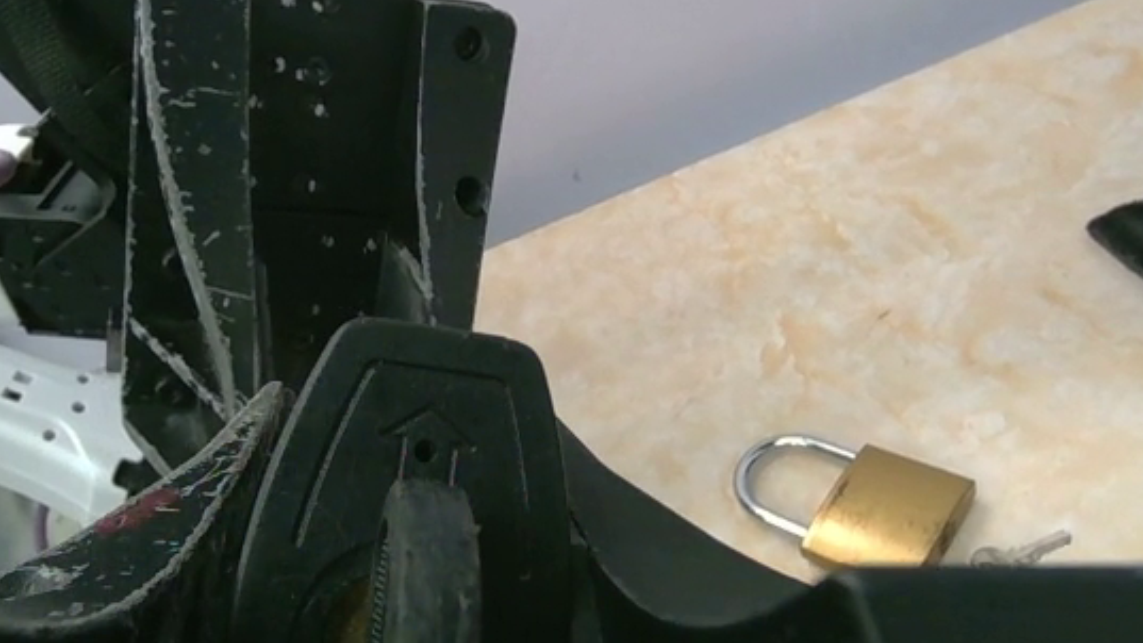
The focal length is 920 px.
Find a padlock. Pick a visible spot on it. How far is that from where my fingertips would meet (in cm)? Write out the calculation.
Where the fingertips would meet: at (410, 406), depth ~ 14.9 cm
Padlock: at (895, 507), depth ~ 40.9 cm
Ahead = object depth - fingertip depth = 40.9 - 14.9 = 26.0 cm
Right of the fingertips ~ 20.9 cm
Down from the fingertips ~ 8.2 cm
Straight-line distance = sqrt(ahead**2 + right**2 + down**2) = sqrt(26.0**2 + 20.9**2 + 8.2**2) = 34.4 cm
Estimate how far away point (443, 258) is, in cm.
18.6
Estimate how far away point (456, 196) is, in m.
0.199
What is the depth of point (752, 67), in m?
0.708
